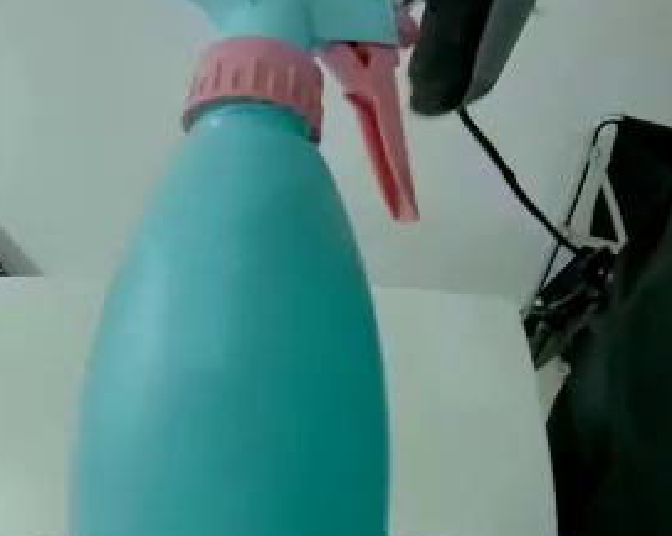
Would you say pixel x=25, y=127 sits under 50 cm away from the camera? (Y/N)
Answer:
N
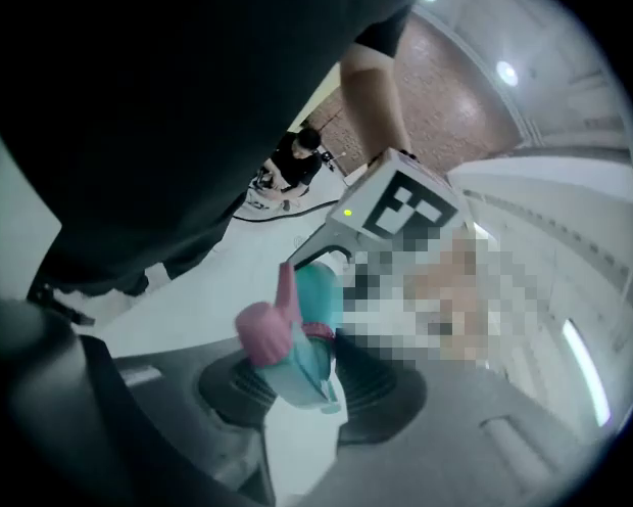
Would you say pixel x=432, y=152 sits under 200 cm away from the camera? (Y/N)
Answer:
N
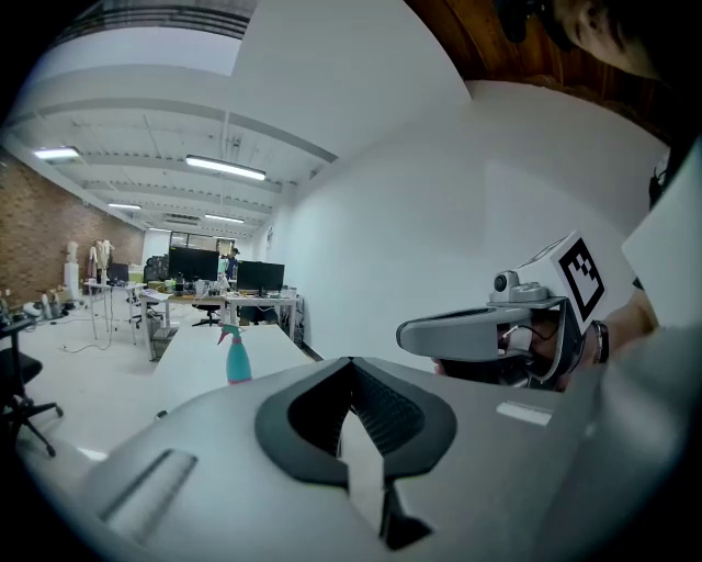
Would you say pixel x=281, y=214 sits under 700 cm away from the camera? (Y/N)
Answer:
Y
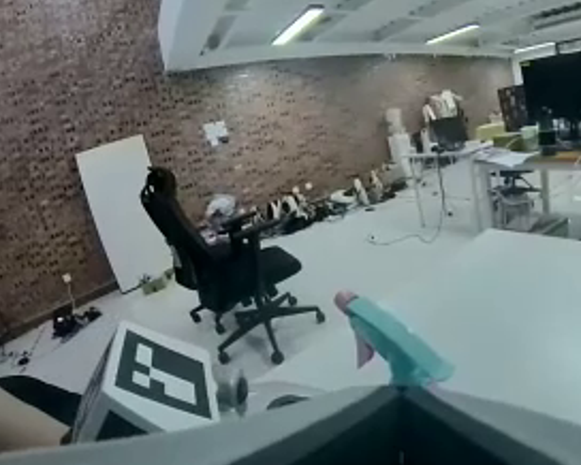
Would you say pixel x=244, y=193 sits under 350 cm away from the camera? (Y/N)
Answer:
N
